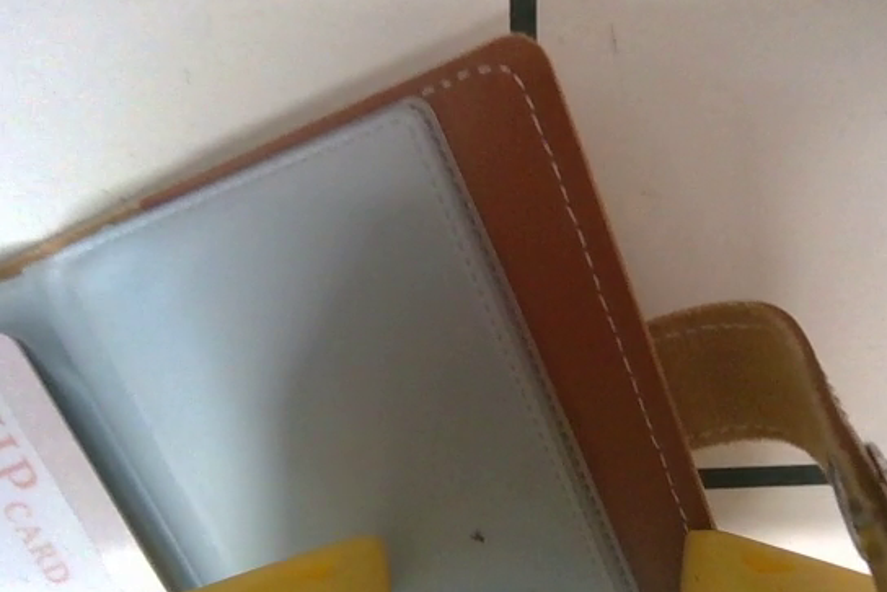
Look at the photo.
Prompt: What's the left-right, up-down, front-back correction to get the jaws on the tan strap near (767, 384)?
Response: right: 3.6 centimetres; up: 2.0 centimetres; forward: 1.9 centimetres

